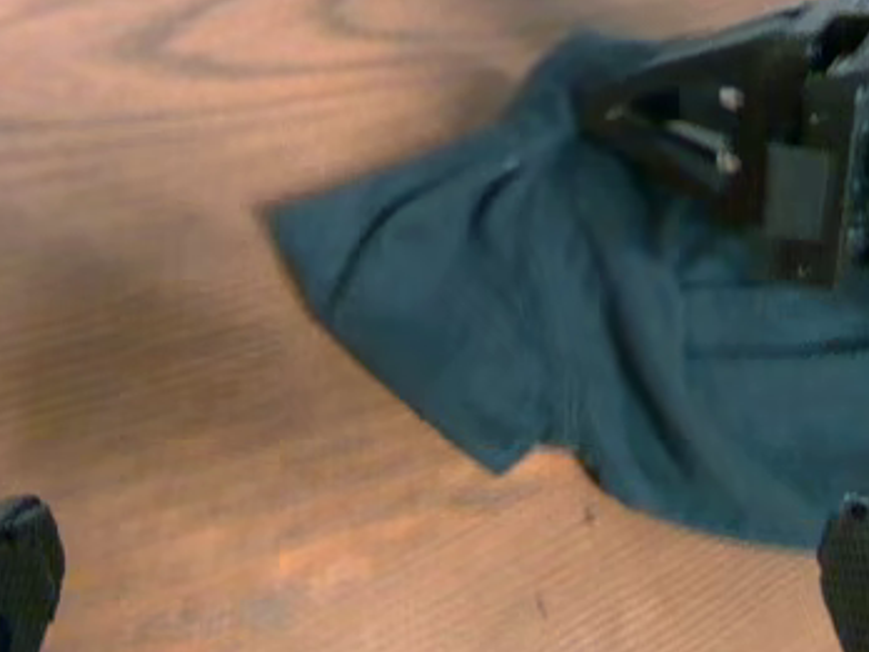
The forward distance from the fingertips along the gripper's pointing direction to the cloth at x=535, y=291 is 23.1 cm.
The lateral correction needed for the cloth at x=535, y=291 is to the right.
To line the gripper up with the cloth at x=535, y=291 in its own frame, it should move 3.8 cm to the right and 9.4 cm down.
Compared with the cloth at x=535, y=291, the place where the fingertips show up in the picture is lower.
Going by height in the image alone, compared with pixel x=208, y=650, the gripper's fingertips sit higher.
